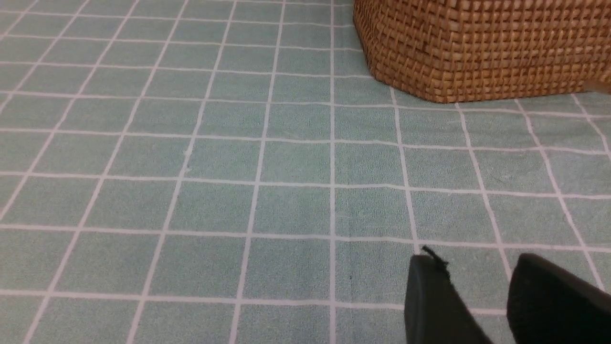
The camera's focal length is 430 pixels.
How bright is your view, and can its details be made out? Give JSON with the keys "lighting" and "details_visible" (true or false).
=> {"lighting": "moderate and fairly even, darker on the gripper", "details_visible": true}
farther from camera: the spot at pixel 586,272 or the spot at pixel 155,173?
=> the spot at pixel 155,173
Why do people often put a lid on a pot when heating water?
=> A lid traps heat and steam, so the water boils sooner.
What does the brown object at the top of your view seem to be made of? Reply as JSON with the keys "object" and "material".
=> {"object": "brown woven object", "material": "wicker or a similar woven fibre"}
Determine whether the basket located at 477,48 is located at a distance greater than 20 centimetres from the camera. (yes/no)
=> yes
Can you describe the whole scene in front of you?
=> I'm looking down at a surface of grey-green tiles separated by pale grout lines. A brown woven object stands at the top right, only partly in view. My dark gripper fingers show at the bottom right, and the rest of the surface is empty.
